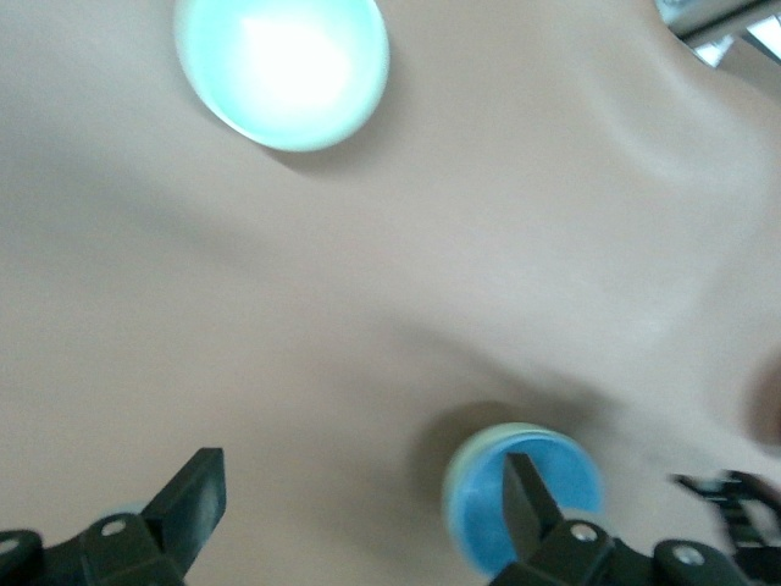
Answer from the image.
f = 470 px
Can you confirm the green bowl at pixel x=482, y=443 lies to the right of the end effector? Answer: yes
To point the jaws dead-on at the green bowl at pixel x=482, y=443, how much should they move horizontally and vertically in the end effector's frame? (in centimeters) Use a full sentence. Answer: To center the green bowl at pixel x=482, y=443 on the tool axis, the gripper moves 9.0 cm right and 9.2 cm down.
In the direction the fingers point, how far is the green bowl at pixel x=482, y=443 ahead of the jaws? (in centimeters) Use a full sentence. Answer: To be level with the green bowl at pixel x=482, y=443, the gripper must still advance 25.5 cm.
